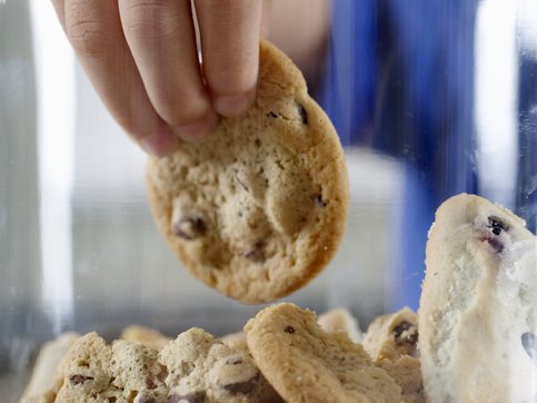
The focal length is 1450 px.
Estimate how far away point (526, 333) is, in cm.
33.7
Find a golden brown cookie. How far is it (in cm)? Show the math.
Position in the image: (256, 193)
Opposite edges: (218, 288), (300, 72)
Apparent size = √((300 - 218)² + (288 - 72)²) = 231 px
Real size ≈ 5.4 cm
Distance from the camera = focal length · real size / apparent size = 1450 · 5.4 / 231 = 33.9 cm
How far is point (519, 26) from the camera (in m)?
0.352
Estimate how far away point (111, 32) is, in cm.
33.2
